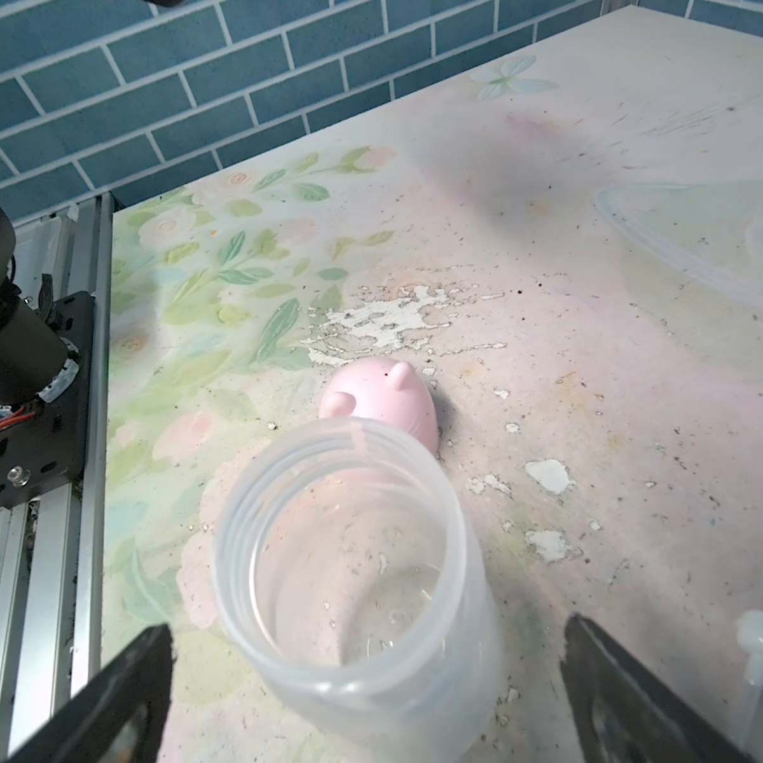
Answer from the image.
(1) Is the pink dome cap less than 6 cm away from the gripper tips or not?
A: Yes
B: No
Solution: B
